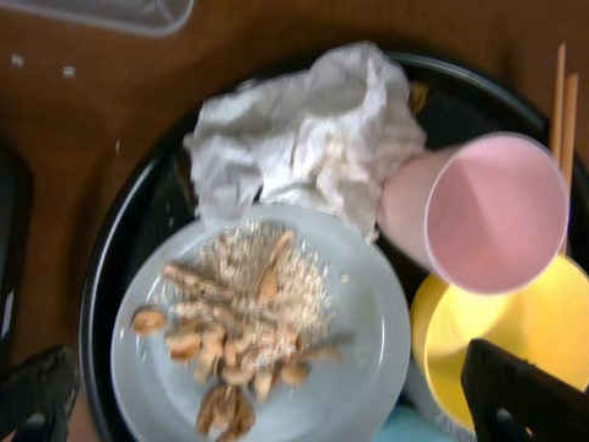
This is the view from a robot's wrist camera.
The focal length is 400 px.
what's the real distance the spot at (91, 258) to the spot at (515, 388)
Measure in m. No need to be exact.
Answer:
0.22
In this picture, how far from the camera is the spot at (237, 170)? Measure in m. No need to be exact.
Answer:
0.21
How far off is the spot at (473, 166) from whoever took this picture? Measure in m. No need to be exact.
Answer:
0.23
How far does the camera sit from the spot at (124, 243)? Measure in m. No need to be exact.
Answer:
0.23
